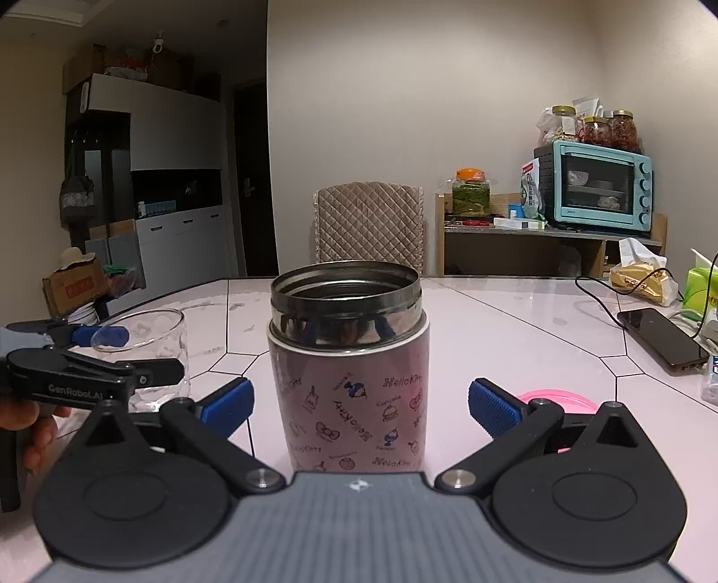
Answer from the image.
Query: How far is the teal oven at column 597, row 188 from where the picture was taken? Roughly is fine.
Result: 0.9 meters
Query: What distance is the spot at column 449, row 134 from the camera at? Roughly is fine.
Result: 1.2 meters
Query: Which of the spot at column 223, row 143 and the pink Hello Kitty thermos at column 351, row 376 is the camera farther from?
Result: The spot at column 223, row 143
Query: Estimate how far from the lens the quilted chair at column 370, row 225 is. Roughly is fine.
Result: 1.2 meters
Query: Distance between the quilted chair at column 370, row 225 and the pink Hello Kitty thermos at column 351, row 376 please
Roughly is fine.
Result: 1.1 meters
